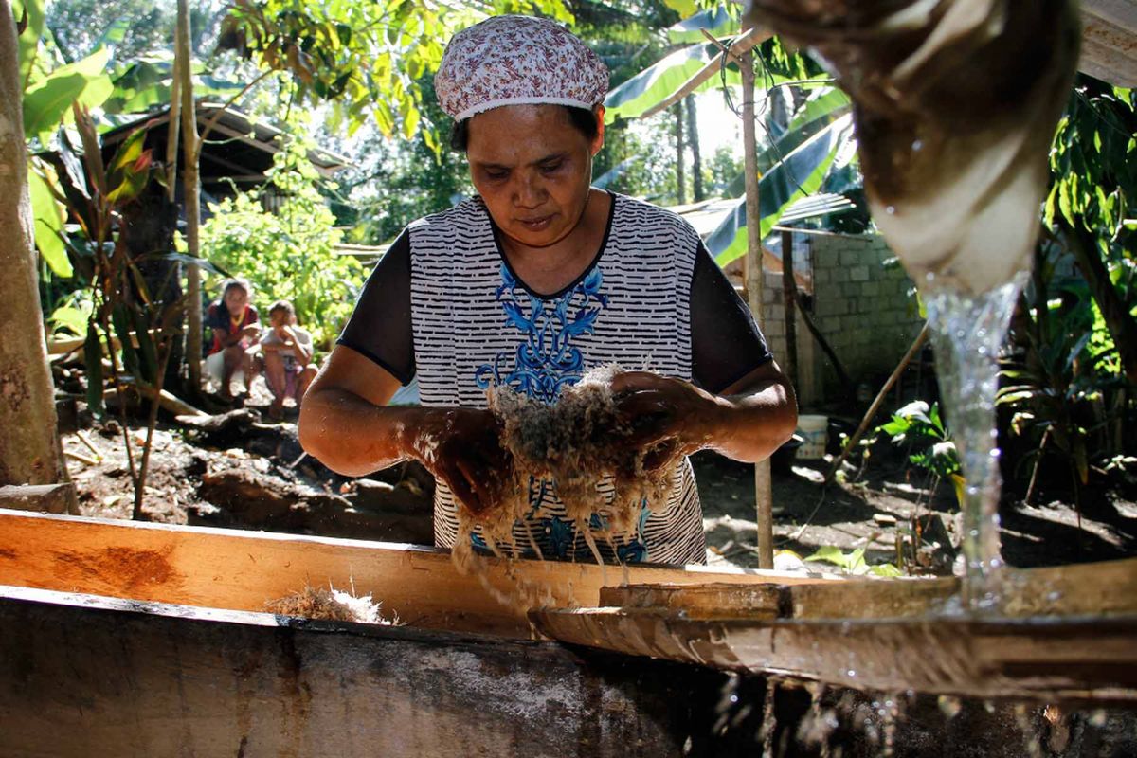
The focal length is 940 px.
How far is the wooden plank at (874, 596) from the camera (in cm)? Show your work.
Opposite edges: (791, 597), (959, 592)
Real size ≈ 21.1 cm
Apparent size = √((959 − 791)² + (597 − 592)²) = 168 px
Depth = focal length × real size ÷ apparent size = 940 × 21.1 ÷ 168 = 118.1 cm
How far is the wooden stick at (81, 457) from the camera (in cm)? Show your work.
Opposite edges: (62, 451), (99, 463)
Real size ≈ 25.9 cm
Apparent size = √((99 − 62)² + (463 − 451)²) = 39 px
Depth = focal length × real size ÷ apparent size = 940 × 25.9 ÷ 39 = 624.3 cm
